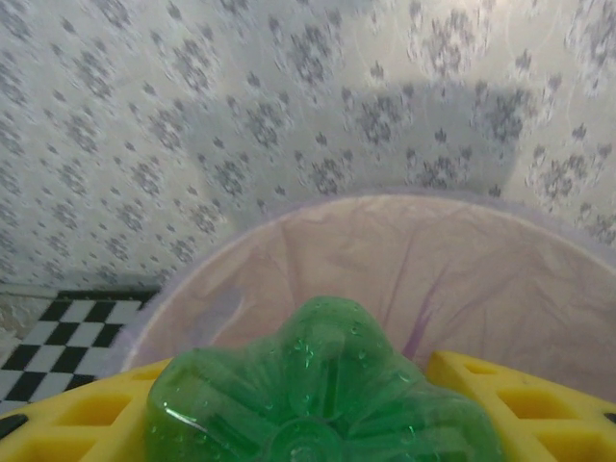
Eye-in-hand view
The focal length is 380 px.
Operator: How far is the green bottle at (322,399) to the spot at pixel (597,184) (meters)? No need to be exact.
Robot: 0.41
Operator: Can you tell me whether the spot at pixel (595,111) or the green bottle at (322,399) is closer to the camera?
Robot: green bottle at (322,399)
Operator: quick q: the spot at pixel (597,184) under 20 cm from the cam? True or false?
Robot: False
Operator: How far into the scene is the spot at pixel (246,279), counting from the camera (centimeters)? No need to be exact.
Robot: 26
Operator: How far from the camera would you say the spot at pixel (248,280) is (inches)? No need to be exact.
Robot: 10
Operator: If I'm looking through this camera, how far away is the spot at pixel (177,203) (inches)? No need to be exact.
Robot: 19
